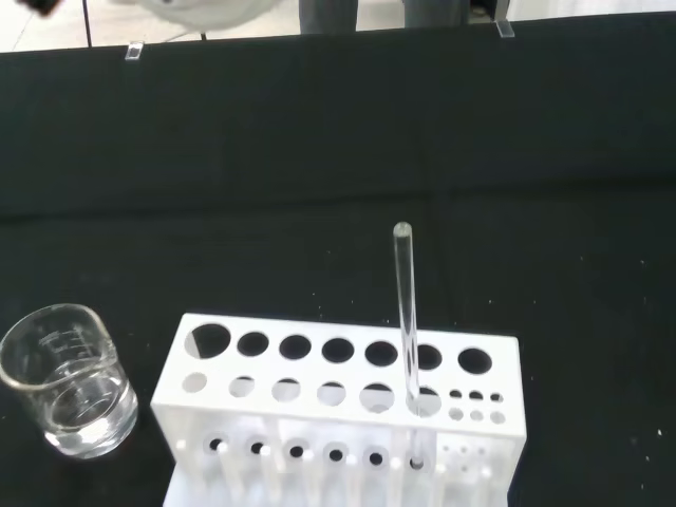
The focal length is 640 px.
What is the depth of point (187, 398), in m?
0.398
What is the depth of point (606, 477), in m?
0.447
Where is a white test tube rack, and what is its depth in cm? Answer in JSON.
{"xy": [320, 437], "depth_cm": 46.7}
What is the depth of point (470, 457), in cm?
43.8
